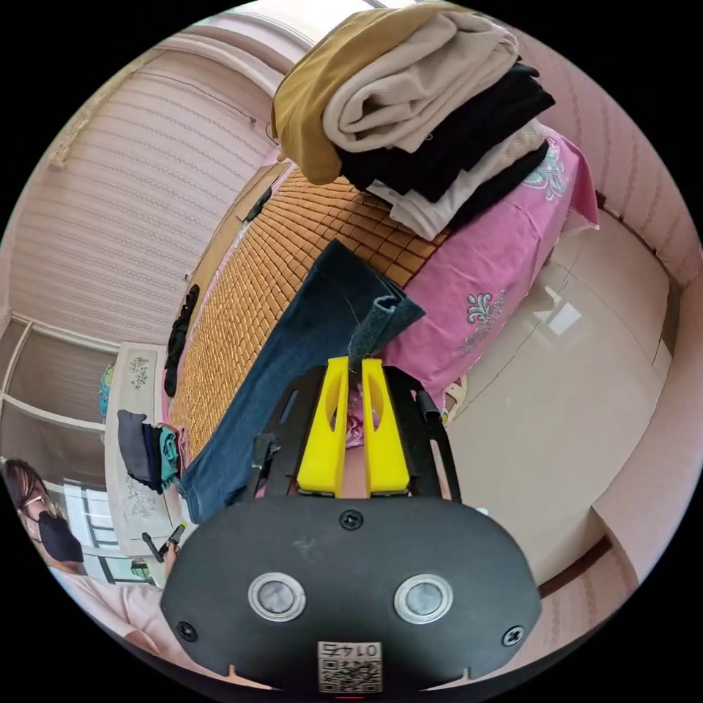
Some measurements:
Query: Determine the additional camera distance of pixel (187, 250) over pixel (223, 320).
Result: About 64.4 centimeters
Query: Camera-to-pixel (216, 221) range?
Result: About 122.7 centimeters
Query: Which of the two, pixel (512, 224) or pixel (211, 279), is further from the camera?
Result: Pixel (211, 279)
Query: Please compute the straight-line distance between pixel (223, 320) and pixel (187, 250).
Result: About 137.8 centimeters
